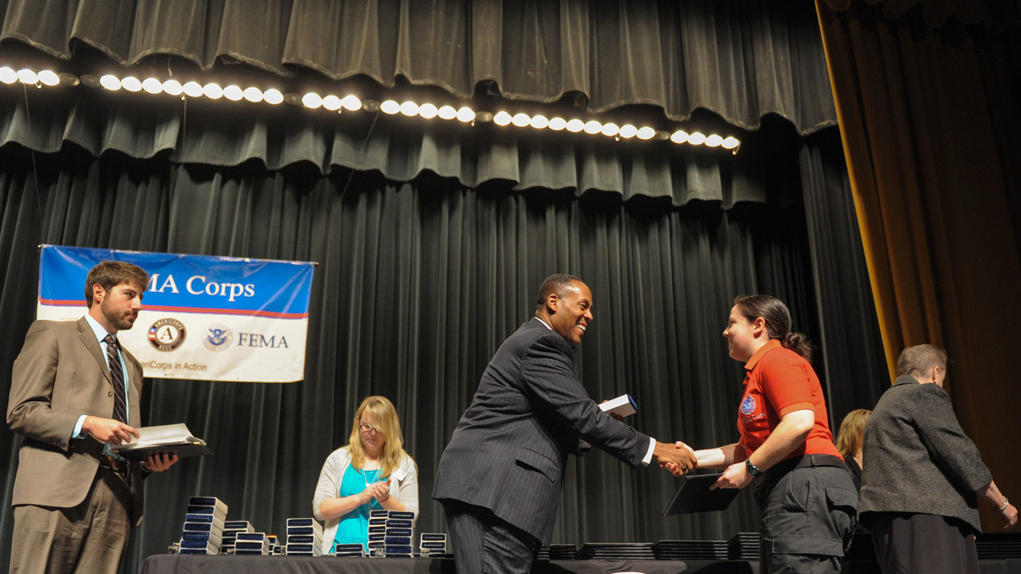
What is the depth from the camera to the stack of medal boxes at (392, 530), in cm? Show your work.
Edges: (392, 510), (392, 556)
True size across the line of sight ≈ 16.8 cm
Apparent size = 556 - 510 = 46 px
Focal length ≈ 850 px
Distance = focal length · true size / apparent size = 850 · 16.8 / 46 = 310.4 cm
